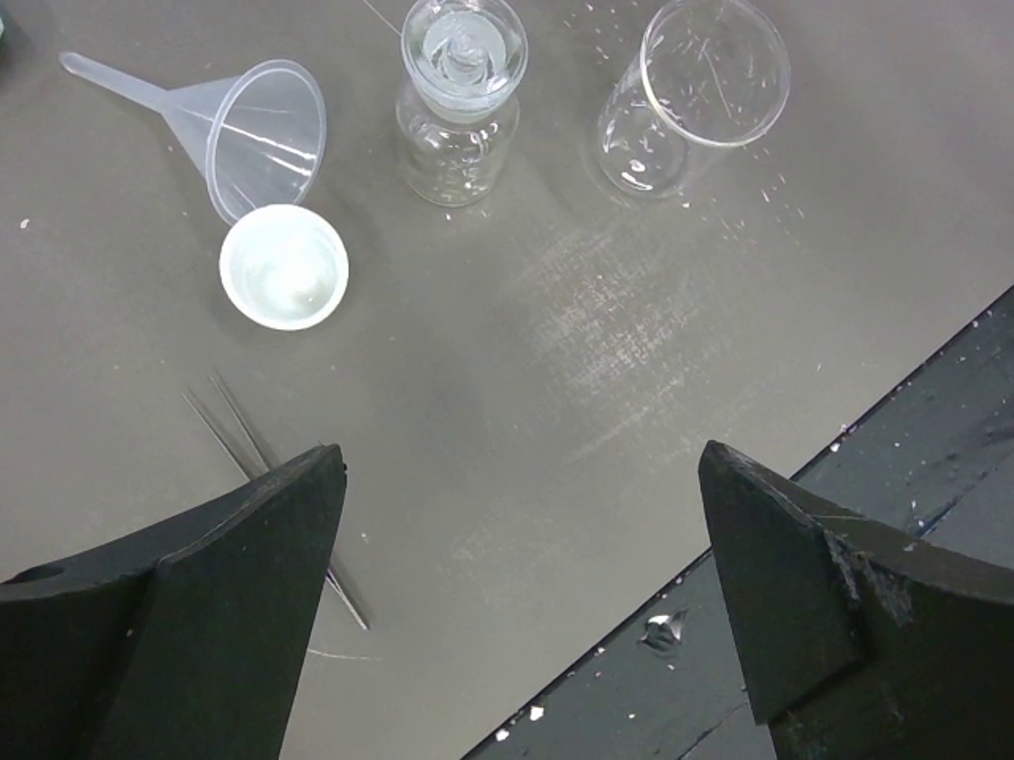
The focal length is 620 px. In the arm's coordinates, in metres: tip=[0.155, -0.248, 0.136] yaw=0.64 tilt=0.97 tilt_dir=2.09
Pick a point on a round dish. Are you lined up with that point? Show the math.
Round dish: pixel (284, 265)
Going straight down, the gripper lands at: (472, 449)
Gap right in the picture ≈ -0.075 m
Gap up in the picture ≈ 0.070 m
Picture right, in the arm's axes = (cos(yaw), sin(yaw)) = (cos(0.64), sin(0.64)) = (0.802, 0.597)
Picture up, in the arm's axes = (-sin(yaw), cos(yaw)) = (-0.597, 0.802)
Move = gap right × picture right + gap up × picture up = -0.075 × (0.802, 0.597) + 0.070 × (-0.597, 0.802) = (-0.102, 0.011) m
Target = tip + move = (0.155, -0.248) + (-0.102, 0.011) = (0.053, -0.237) m
Length of the move = √((-0.102)² + 0.011²) = 0.103 m
Lined up (within 0.02 m)? 0.103 ≥ 0.02, so no
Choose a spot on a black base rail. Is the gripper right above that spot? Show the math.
Black base rail: pixel (888, 475)
Going straight down, the gripper lands at: (472, 449)
Gap right in the picture ≈ 0.204 m
Gap up in the picture ≈ -0.014 m
Picture right, in the arm's axes = (cos(yaw), sin(yaw)) = (cos(0.64), sin(0.64)) = (0.802, 0.597)
Picture up, in the arm's axes = (-sin(yaw), cos(yaw)) = (-0.597, 0.802)
Move = gap right × picture right + gap up × picture up = 0.204 × (0.802, 0.597) + (-0.014) × (-0.597, 0.802) = (0.172, 0.111) m
Target = tip + move = (0.155, -0.248) + (0.172, 0.111) = (0.327, -0.137) m
Length of the move = √(0.172² + 0.111²) = 0.205 m
Lined up (within 0.02 m)? 0.205 ≥ 0.02, so no
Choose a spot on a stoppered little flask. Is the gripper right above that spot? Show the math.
Stoppered little flask: pixel (460, 95)
Going straight down, the gripper lands at: (472, 449)
Gap right in the picture ≈ -0.013 m
Gap up in the picture ≈ 0.108 m
Picture right, in the arm's axes = (cos(yaw), sin(yaw)) = (cos(0.64), sin(0.64)) = (0.802, 0.597)
Picture up, in the arm's axes = (-sin(yaw), cos(yaw)) = (-0.597, 0.802)
Move = gap right × picture right + gap up × picture up = -0.013 × (0.802, 0.597) + 0.108 × (-0.597, 0.802) = (-0.075, 0.079) m
Target = tip + move = (0.155, -0.248) + (-0.075, 0.079) = (0.080, -0.169) m
Length of the move = √((-0.075)² + 0.079²) = 0.109 m
Lined up (within 0.02 m)? 0.109 ≥ 0.02, so no
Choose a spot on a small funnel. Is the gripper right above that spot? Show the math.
Small funnel: pixel (254, 119)
Going straight down, the gripper lands at: (472, 449)
Gap right in the picture ≈ -0.087 m
Gap up in the picture ≈ 0.124 m
Picture right, in the arm's axes = (cos(yaw), sin(yaw)) = (cos(0.64), sin(0.64)) = (0.802, 0.597)
Picture up, in the arm's axes = (-sin(yaw), cos(yaw)) = (-0.597, 0.802)
Move = gap right × picture right + gap up × picture up = -0.087 × (0.802, 0.597) + 0.124 × (-0.597, 0.802) = (-0.144, 0.048) m
Target = tip + move = (0.155, -0.248) + (-0.144, 0.048) = (0.011, -0.200) m
Length of the move = √((-0.144)² + 0.048²) = 0.152 m
Lined up (within 0.02 m)? 0.152 ≥ 0.02, so no
